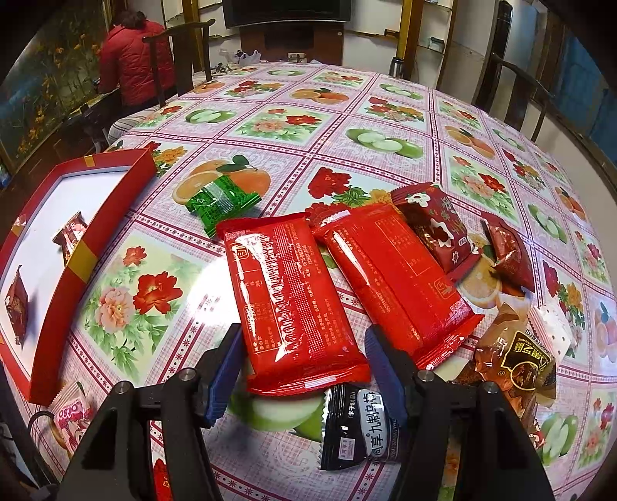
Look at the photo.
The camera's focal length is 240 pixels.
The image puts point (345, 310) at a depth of 12.7 cm.
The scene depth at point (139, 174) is 17.5 cm.
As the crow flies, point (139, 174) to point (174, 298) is 14.2 cm.
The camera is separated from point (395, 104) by 29.0 cm.
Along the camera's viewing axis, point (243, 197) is 16.0 cm out.
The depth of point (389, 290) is 11.8 cm.
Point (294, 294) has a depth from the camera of 11.8 cm.
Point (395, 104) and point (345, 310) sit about 34.6 cm from each other.
